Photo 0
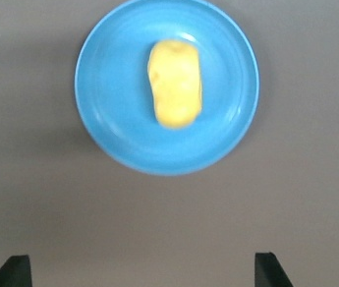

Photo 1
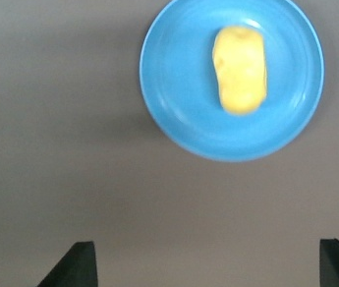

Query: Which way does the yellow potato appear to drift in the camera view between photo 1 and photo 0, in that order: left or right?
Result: left
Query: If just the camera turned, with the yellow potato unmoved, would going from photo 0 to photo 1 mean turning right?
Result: no
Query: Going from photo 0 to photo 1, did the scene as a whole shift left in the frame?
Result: no
